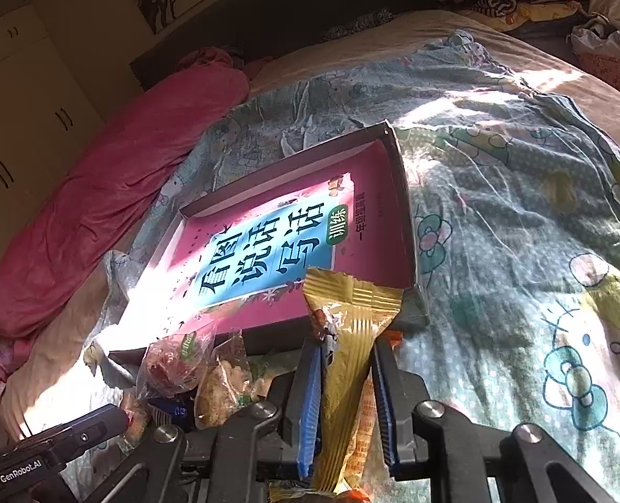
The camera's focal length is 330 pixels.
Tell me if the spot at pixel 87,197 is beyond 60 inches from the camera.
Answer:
nope
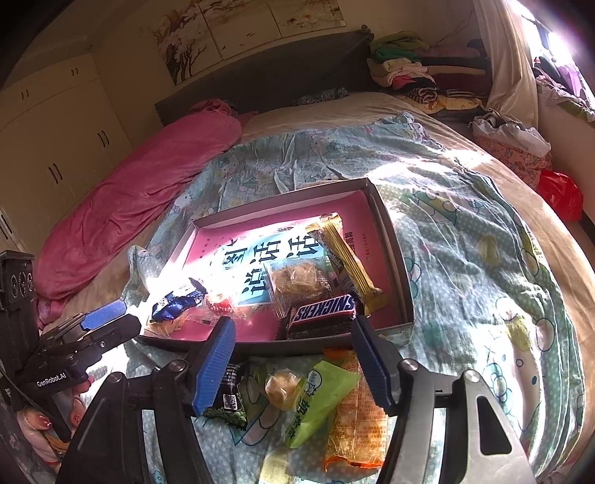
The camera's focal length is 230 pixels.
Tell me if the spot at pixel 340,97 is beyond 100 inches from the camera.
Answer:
nope
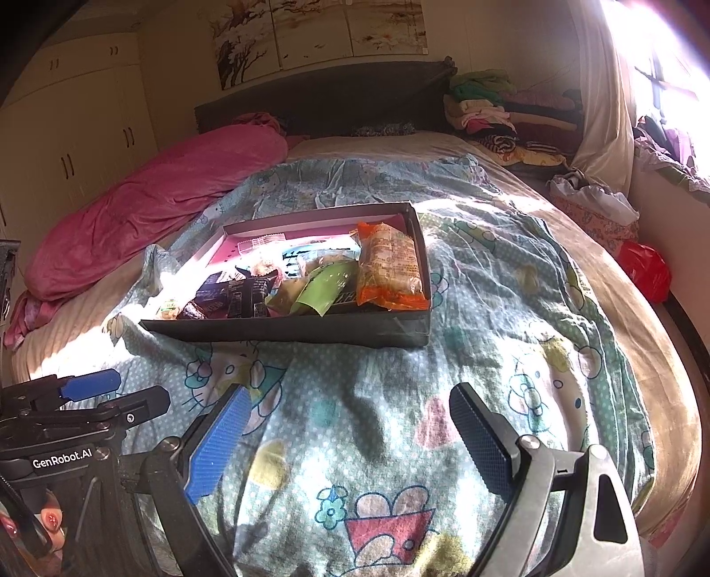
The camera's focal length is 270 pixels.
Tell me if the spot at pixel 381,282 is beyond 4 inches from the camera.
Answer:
yep
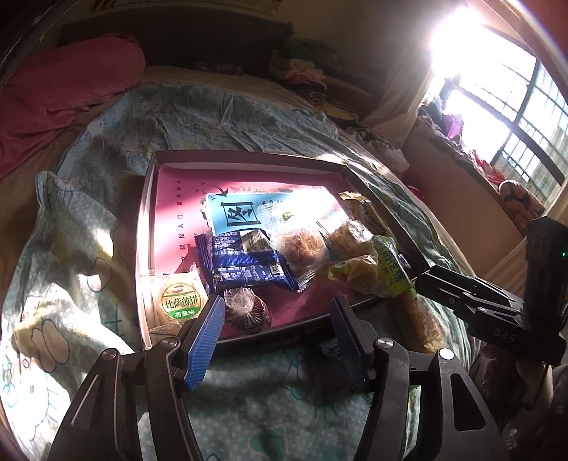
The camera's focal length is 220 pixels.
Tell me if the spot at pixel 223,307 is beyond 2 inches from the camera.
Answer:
yep
